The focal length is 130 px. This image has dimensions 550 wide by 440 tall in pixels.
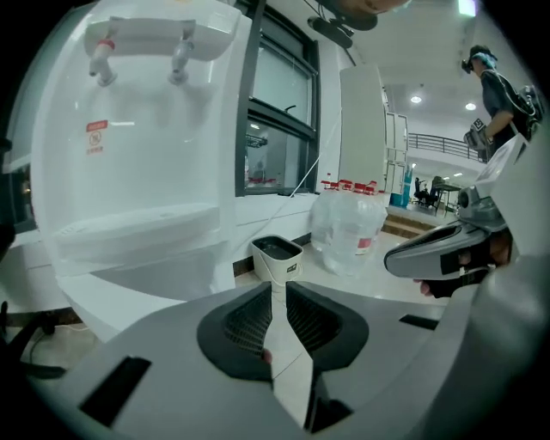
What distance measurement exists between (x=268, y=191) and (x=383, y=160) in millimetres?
1026

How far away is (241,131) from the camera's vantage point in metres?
0.70

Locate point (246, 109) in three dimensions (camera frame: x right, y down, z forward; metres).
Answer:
(-0.189, -0.702, 0.676)

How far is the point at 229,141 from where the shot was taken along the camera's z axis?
156 millimetres

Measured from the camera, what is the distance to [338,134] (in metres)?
1.08

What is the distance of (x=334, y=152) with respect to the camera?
1152mm

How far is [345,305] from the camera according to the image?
0.211 feet

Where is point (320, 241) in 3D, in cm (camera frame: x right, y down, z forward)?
(32.1, 16.2, 90.1)

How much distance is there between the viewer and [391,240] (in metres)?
1.14

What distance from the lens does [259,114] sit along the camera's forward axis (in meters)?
0.81

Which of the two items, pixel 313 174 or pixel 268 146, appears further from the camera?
pixel 313 174

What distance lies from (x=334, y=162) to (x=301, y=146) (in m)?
0.45

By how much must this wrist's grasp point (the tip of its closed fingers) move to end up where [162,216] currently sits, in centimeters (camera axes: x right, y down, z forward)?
(-13.6, -5.5, 1.0)

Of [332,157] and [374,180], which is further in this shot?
[332,157]

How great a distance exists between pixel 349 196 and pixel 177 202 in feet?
2.34

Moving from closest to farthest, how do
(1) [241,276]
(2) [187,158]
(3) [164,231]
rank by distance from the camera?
(3) [164,231] < (2) [187,158] < (1) [241,276]

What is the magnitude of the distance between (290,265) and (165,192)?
49.1 centimetres

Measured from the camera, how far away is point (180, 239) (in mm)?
139

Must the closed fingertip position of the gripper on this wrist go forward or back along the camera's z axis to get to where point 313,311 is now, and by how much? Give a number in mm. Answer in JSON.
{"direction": "back", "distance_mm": 36}

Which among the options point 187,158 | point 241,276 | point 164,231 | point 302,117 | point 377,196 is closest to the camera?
point 164,231

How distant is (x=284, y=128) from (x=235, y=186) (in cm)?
75.2

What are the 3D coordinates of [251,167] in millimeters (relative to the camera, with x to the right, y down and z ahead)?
(-201, -429, 1023)

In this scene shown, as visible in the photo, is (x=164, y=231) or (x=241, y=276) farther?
(x=241, y=276)

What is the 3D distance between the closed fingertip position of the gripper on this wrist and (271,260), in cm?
40.5

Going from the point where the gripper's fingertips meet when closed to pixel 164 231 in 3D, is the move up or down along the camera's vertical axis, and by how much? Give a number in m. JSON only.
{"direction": "up", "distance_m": 0.039}

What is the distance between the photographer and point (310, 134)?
1210 millimetres
